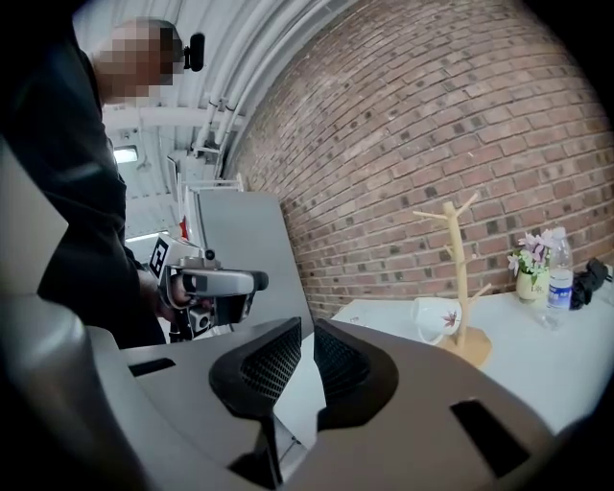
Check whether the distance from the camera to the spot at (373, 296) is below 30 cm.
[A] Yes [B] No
[B] No
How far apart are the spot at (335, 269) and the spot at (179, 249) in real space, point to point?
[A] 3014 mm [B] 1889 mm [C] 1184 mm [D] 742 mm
[D] 742 mm
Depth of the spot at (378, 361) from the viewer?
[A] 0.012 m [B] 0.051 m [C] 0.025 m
[B] 0.051 m
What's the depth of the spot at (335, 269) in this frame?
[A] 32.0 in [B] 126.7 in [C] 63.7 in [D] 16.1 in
[A] 32.0 in
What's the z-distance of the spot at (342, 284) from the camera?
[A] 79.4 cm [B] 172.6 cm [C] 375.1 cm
[A] 79.4 cm
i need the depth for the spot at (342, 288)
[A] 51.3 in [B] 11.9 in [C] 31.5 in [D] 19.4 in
[C] 31.5 in
